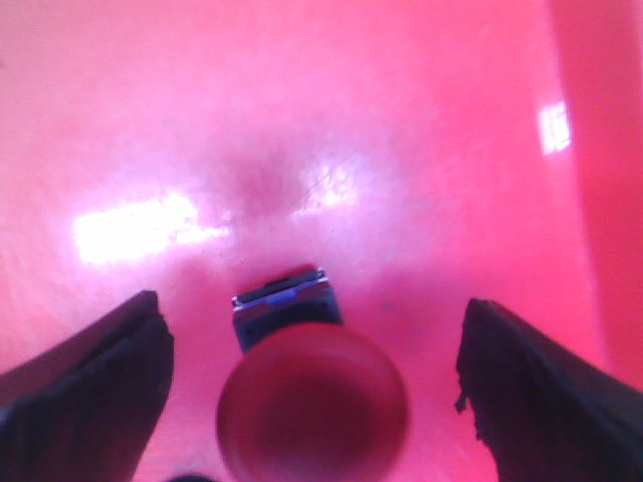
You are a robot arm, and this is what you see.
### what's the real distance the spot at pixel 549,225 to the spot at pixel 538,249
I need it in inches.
approx. 0.4 inches

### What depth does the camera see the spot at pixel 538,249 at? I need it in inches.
approx. 6.9 inches

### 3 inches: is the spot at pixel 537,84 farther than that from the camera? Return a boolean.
true

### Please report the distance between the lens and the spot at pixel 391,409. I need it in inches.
approx. 3.8 inches

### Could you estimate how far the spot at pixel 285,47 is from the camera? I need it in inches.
approx. 6.4 inches

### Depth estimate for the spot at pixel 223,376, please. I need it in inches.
approx. 6.5 inches

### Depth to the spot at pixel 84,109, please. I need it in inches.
approx. 6.1 inches

